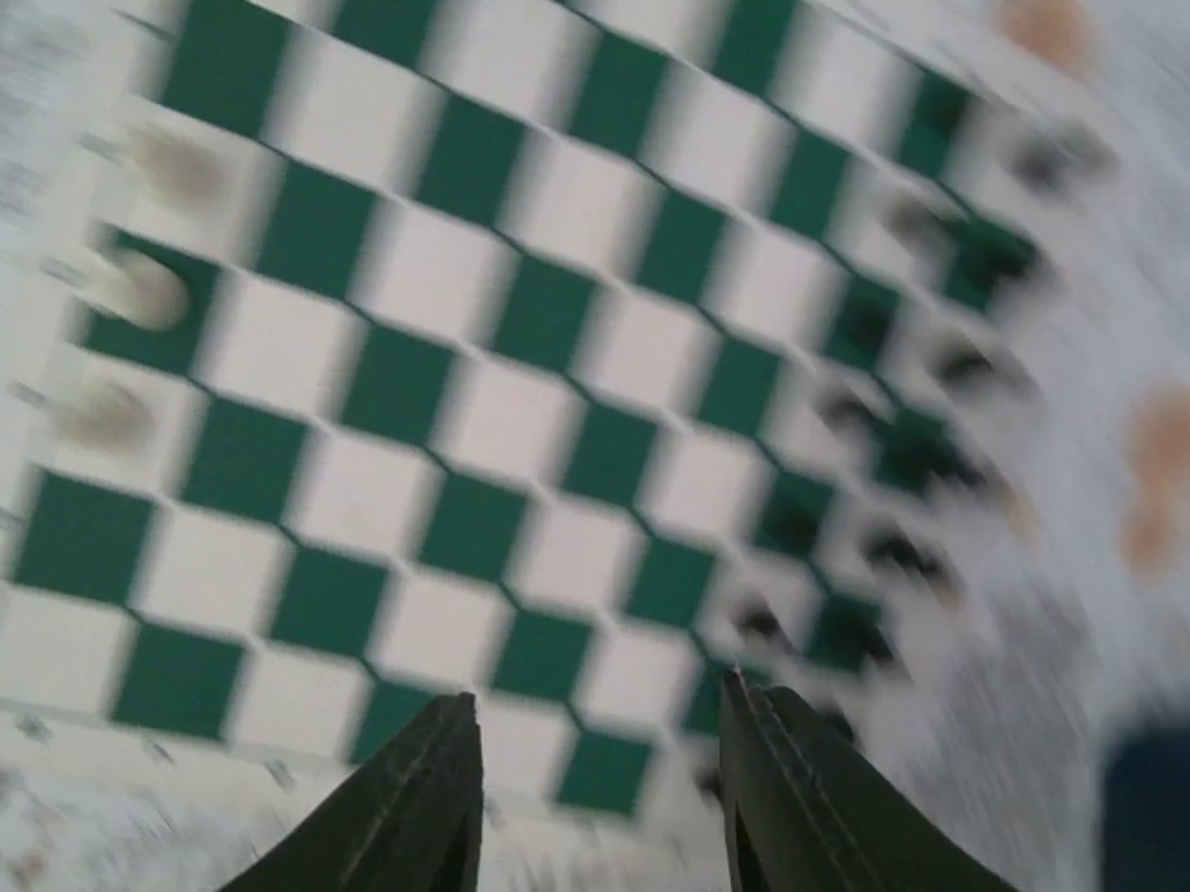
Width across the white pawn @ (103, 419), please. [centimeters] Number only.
2.5

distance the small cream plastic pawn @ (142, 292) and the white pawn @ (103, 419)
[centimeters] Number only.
3.9

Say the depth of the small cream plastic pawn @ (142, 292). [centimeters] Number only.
23.3

